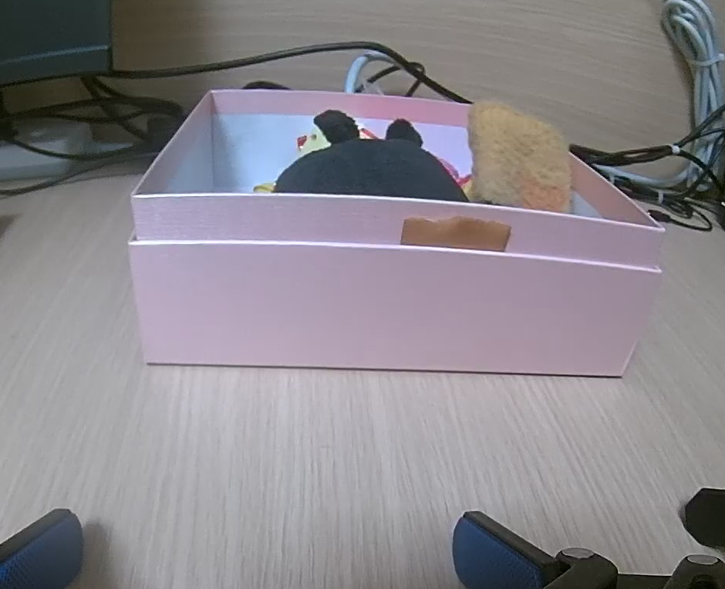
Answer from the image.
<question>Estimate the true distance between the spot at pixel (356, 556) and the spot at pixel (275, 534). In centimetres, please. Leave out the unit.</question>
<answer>2</answer>
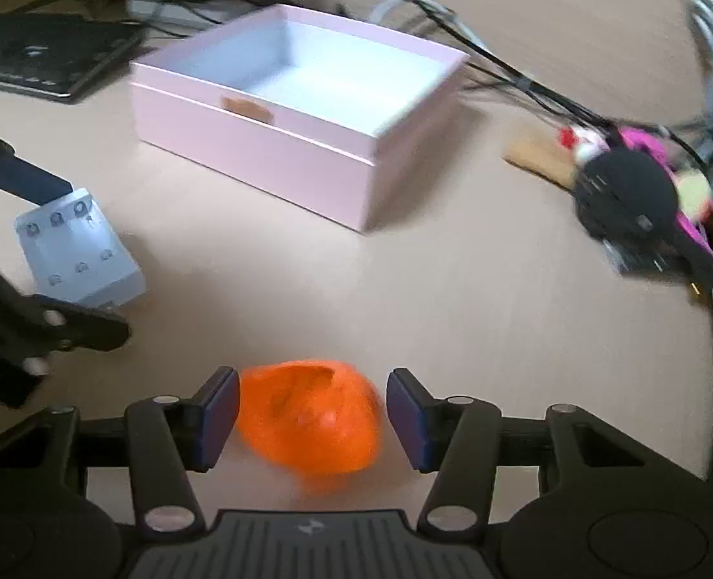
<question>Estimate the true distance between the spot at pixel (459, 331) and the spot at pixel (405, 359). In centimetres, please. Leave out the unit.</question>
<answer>4</answer>
